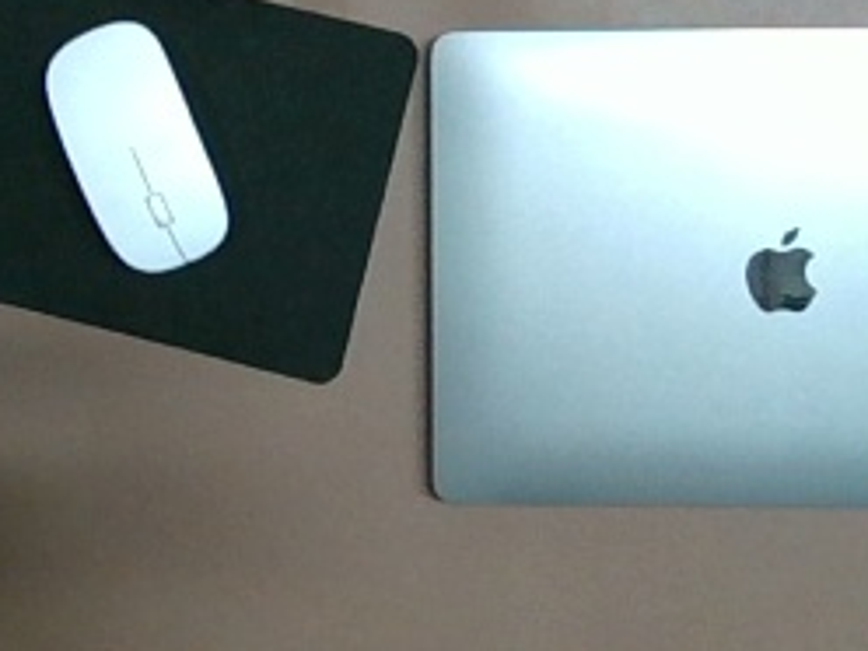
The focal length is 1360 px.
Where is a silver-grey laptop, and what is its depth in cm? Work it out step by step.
Pixel: (757, 264)
Edges: (780, 29), (780, 502)
Span in pixels = 502 - 29 = 473 px
Physical span ≈ 20.8 cm
Depth = focal length · physical span / span in pixels = 1360 · 20.8 / 473 = 59.8 cm
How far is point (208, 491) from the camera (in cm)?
62.4
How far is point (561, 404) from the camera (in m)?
0.604
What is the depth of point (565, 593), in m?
0.615
